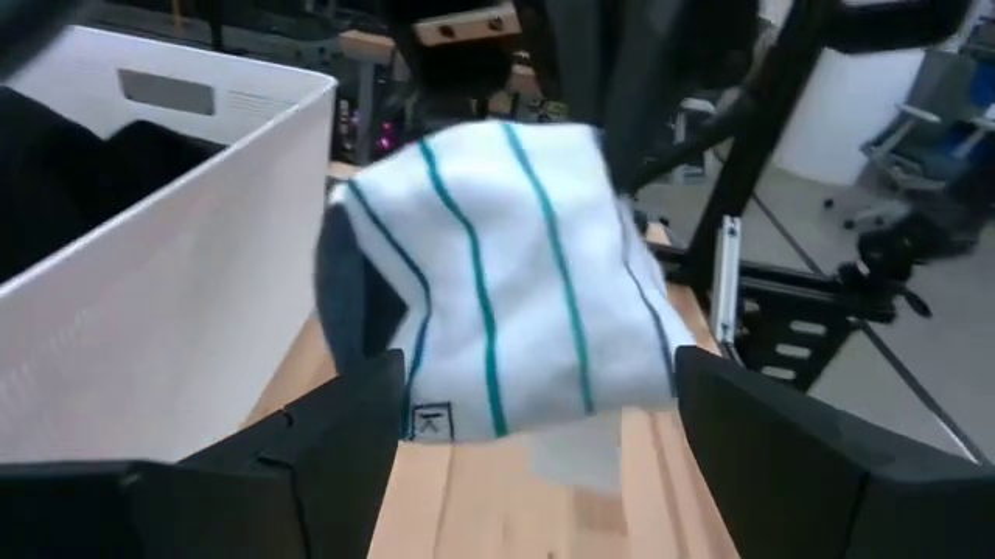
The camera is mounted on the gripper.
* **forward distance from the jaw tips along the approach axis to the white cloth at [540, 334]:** 0.4 inches
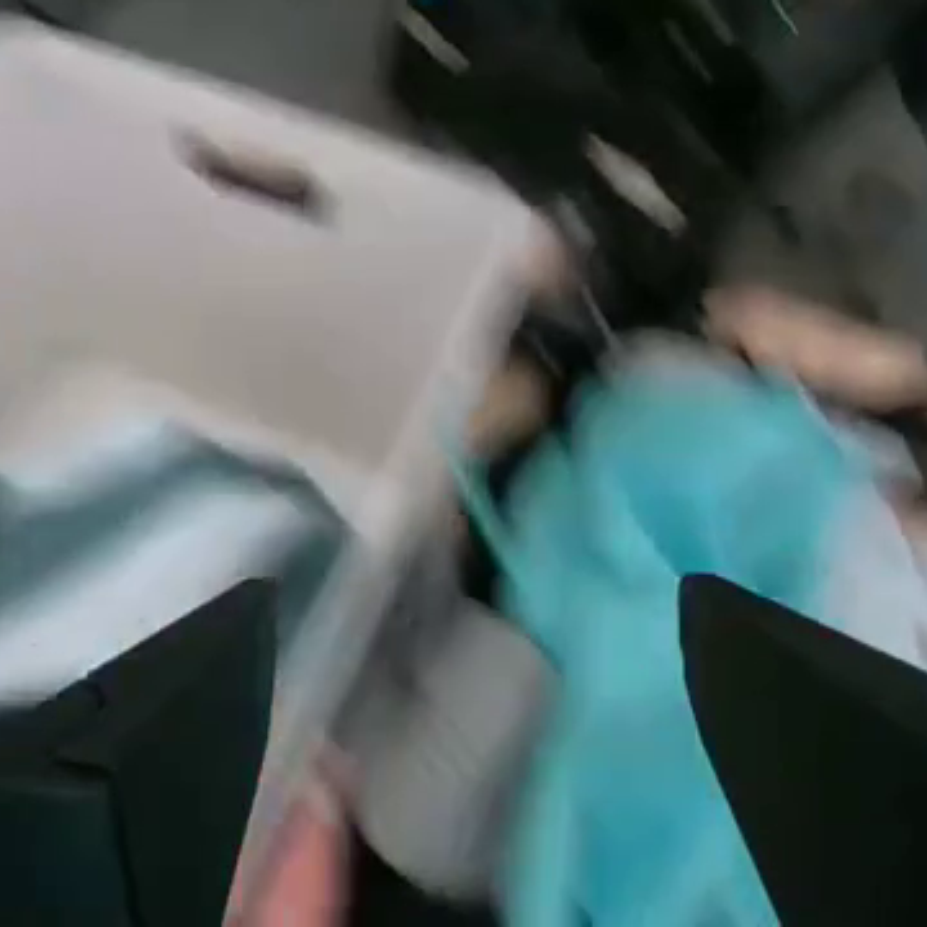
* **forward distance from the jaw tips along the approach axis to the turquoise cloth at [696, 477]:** 10.3 inches
